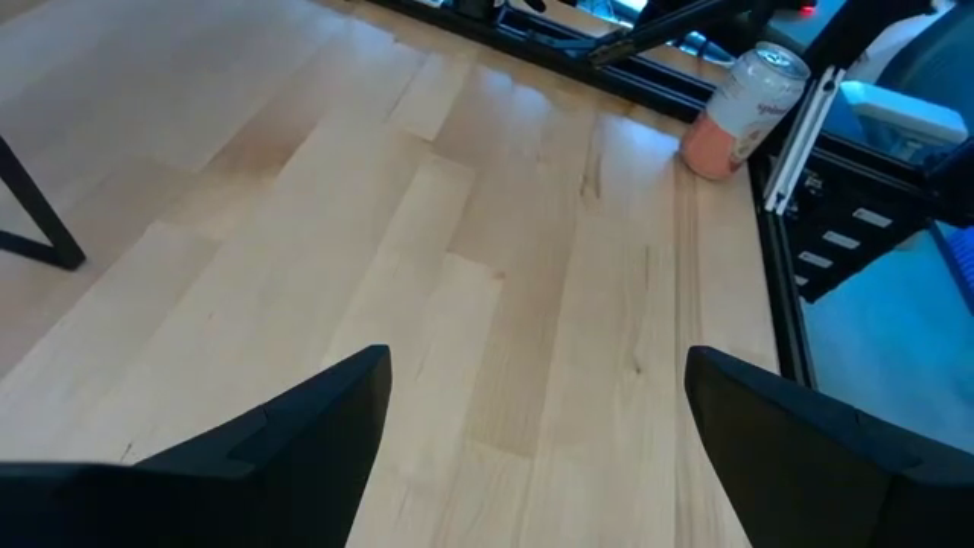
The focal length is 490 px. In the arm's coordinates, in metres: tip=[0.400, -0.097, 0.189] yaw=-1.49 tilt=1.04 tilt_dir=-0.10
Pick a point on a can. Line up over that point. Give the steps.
Can: pixel (758, 92)
Where the gripper would land: (406, 536)
Error right in the picture ≈ 0.258 m
Error up in the picture ≈ 0.348 m
Picture right, in the arm's axes = (cos(yaw), sin(yaw)) = (cos(-1.49), sin(-1.49)) = (0.081, -0.997)
Picture up, in the arm's axes = (-sin(yaw), cos(yaw)) = (0.997, 0.081)
Move = error right × picture right + error up × picture up = 0.258 × (0.081, -0.997) + 0.348 × (0.997, 0.081) = (0.368, -0.229) m
New position = tip + move = (0.400, -0.097) + (0.368, -0.229) = (0.768, -0.326) m
Distance to move = √(0.368² + (-0.229)²) = 0.433 m
Already lined up (within 0.02 m)? 0.433 ≥ 0.02, so no
